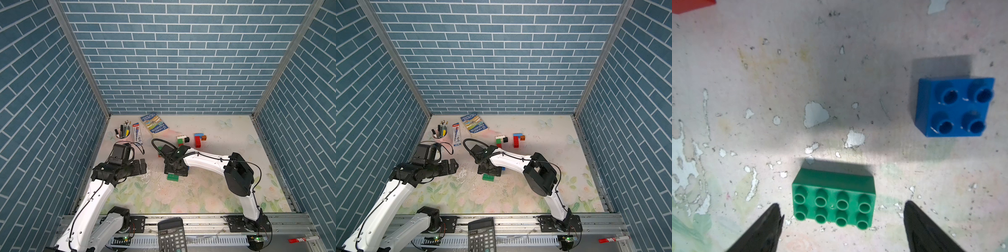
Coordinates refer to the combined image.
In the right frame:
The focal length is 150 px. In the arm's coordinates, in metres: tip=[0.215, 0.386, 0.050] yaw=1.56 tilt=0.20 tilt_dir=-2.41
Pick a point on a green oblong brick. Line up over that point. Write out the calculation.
Green oblong brick: pixel (833, 202)
Where the gripper would land: (844, 178)
Offset right in the image ≈ -0.007 m
Offset up in the image ≈ -0.016 m
Image right, in the arm's axes = (cos(yaw), sin(yaw)) = (cos(1.56), sin(1.56)) = (0.011, 1.000)
Image up, in the arm's axes = (-sin(yaw), cos(yaw)) = (-1.000, 0.011)
Move = offset right × image right + offset up × image up = -0.007 × (0.011, 1.000) + (-0.016) × (-1.000, 0.011) = (0.016, -0.007) m
New position = tip + move = (0.215, 0.386) + (0.016, -0.007) = (0.231, 0.379) m
Length of the move = √(0.016² + (-0.007)²) = 0.017 m
Lined up before moving (within 0.02 m)? 0.017 < 0.02, so yes
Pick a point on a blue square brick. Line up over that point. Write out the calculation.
Blue square brick: pixel (953, 106)
Where the gripper would land: (844, 178)
Offset right in the image ≈ 0.063 m
Offset up in the image ≈ 0.058 m
Image right, in the arm's axes = (cos(yaw), sin(yaw)) = (cos(1.56), sin(1.56)) = (0.011, 1.000)
Image up, in the arm's axes = (-sin(yaw), cos(yaw)) = (-1.000, 0.011)
Move = offset right × image right + offset up × image up = 0.063 × (0.011, 1.000) + 0.058 × (-1.000, 0.011) = (-0.057, 0.064) m
New position = tip + move = (0.215, 0.386) + (-0.057, 0.064) = (0.158, 0.450) m
Length of the move = √((-0.057)² + 0.064²) = 0.086 m
Lined up before moving (within 0.02 m)? 0.086 ≥ 0.02, so no
